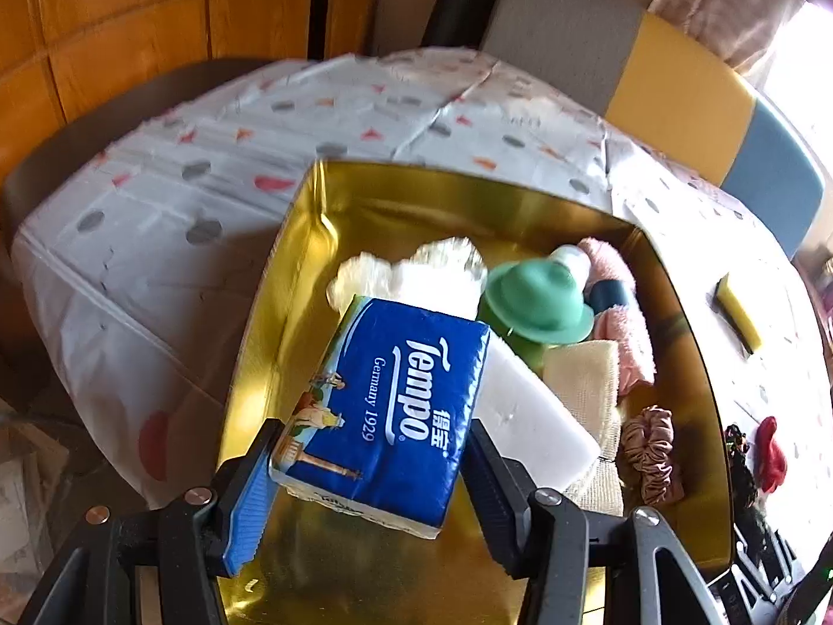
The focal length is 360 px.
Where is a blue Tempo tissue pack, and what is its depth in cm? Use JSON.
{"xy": [390, 406], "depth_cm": 10.2}
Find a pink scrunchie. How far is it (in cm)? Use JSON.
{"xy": [651, 447], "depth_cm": 15.6}
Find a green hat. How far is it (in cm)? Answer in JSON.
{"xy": [534, 303], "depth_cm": 19.4}
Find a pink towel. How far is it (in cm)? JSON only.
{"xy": [624, 330], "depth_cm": 18.6}
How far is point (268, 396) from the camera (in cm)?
18.4
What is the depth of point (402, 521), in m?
0.09
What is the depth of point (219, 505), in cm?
7.1
